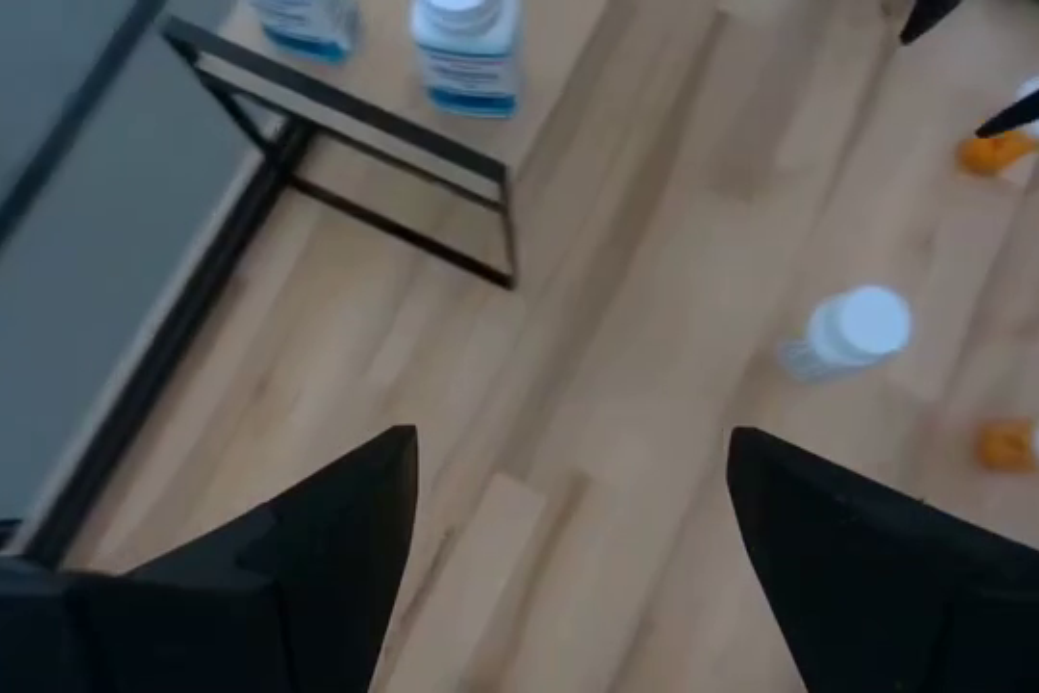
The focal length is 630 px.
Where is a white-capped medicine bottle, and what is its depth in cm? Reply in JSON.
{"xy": [312, 27], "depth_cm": 32.0}
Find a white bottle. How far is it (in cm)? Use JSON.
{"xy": [859, 328], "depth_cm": 37.1}
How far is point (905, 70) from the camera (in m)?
0.505
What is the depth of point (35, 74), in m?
1.487
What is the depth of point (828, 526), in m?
0.078
